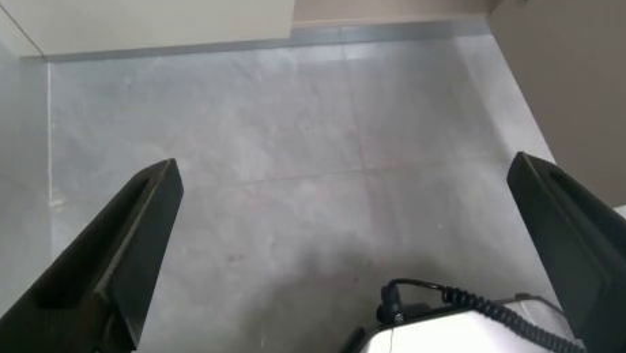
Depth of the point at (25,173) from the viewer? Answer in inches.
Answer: 25.6 inches.
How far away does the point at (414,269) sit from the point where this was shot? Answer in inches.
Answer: 31.2 inches.
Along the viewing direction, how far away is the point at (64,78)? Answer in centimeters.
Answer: 78.0 centimeters.
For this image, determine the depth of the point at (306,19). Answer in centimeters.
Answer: 75.3 centimeters.
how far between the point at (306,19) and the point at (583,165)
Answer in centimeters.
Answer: 50.5 centimeters.
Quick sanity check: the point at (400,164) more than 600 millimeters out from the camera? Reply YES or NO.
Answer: YES.
